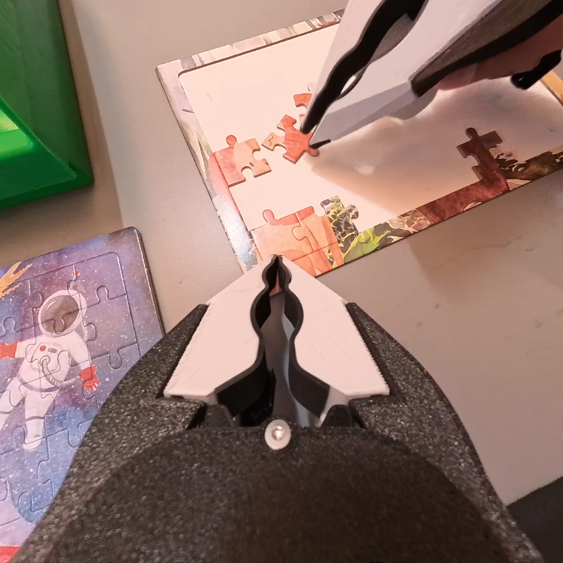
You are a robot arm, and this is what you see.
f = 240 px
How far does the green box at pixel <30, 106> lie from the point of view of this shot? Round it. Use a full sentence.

The depth of the green box at pixel <30, 106> is 12 cm.

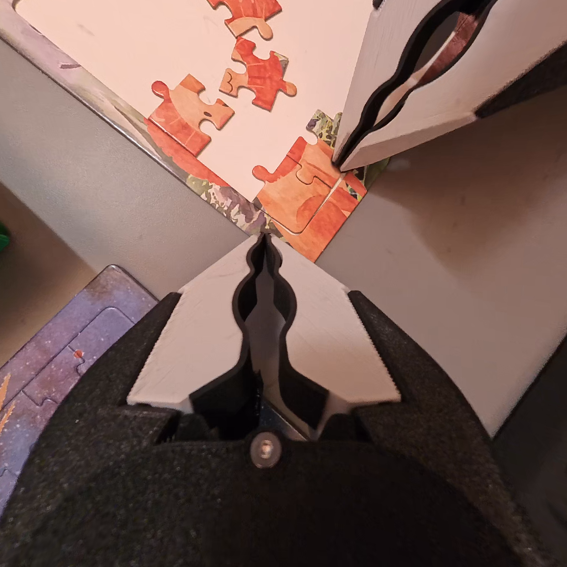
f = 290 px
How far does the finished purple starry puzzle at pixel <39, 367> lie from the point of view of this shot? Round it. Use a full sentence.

The depth of the finished purple starry puzzle at pixel <39, 367> is 13 cm.

